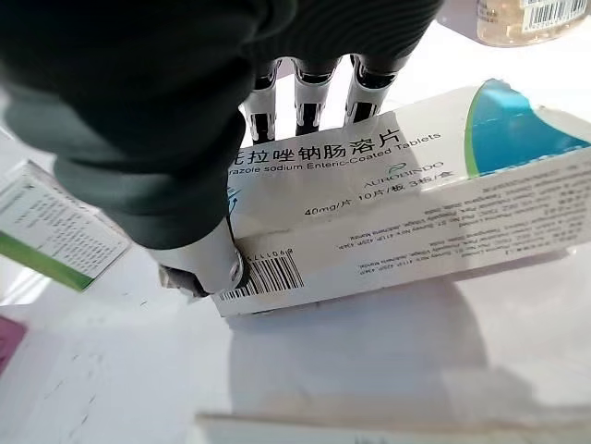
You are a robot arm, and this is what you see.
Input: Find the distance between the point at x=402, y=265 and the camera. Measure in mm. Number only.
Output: 84
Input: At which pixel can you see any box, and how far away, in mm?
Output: x=416, y=193, 76 mm
